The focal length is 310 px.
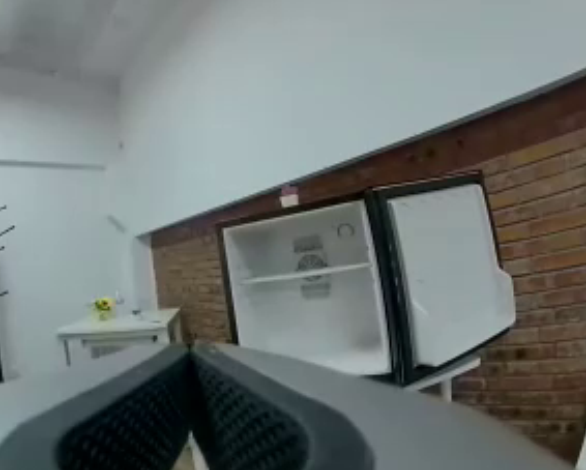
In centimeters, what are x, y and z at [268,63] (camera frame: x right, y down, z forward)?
(-8.8, -88.7, 149.5)

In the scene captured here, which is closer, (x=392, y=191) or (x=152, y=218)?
(x=392, y=191)

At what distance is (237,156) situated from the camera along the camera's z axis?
67.24 inches

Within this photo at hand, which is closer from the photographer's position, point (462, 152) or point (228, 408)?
point (228, 408)

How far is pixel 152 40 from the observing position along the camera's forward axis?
2231 mm

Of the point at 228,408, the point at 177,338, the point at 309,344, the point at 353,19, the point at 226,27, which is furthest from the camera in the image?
the point at 177,338

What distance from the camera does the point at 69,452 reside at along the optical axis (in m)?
0.046

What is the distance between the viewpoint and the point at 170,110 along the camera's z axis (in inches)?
82.85

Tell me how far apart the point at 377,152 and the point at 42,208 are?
2531 mm

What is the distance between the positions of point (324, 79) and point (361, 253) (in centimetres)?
80.5

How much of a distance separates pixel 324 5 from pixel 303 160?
731 mm

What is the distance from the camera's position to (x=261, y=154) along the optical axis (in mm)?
1598

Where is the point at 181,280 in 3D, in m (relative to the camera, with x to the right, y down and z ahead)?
(-0.883, 0.389, 2.429)

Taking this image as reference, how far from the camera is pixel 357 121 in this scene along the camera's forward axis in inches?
49.62

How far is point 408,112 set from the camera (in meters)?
1.134

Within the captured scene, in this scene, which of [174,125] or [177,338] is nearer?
[174,125]

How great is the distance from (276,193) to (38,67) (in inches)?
106.26

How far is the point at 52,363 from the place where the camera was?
1.948m

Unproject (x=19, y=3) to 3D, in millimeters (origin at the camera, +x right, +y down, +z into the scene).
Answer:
(-1956, -1782, 1352)

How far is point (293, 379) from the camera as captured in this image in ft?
0.281

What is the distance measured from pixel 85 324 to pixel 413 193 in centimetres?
223.2

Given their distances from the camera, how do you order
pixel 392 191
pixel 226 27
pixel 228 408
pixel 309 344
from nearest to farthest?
pixel 228 408
pixel 392 191
pixel 309 344
pixel 226 27

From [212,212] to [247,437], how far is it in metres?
1.974
